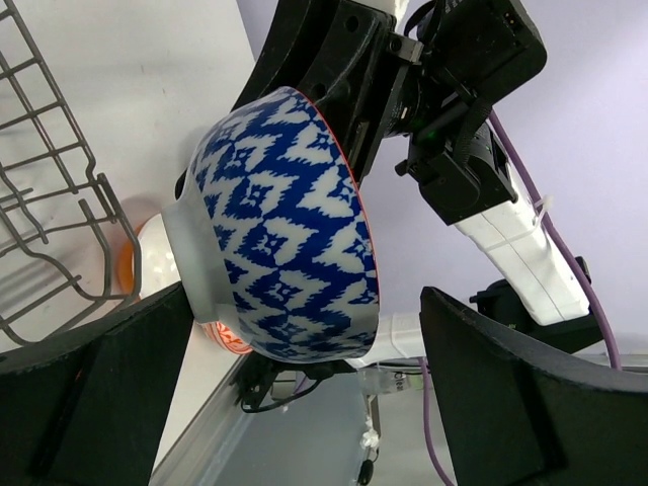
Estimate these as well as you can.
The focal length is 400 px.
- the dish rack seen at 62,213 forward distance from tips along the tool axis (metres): 0.17
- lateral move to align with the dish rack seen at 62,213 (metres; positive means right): -0.24
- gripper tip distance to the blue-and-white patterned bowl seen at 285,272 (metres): 0.03
